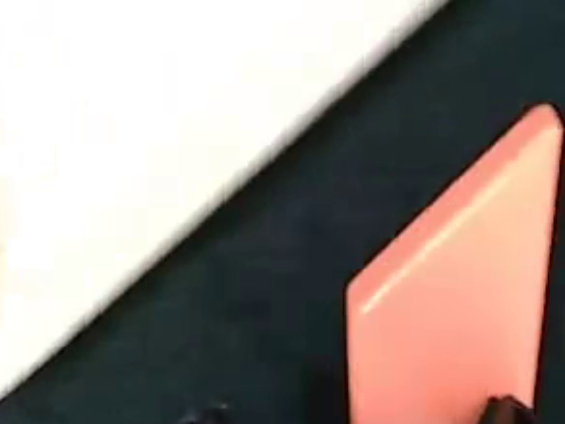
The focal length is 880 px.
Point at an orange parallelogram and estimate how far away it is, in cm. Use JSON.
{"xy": [446, 310], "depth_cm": 12.2}
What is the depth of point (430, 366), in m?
0.13
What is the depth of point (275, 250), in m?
0.12
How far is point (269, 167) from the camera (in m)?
0.12
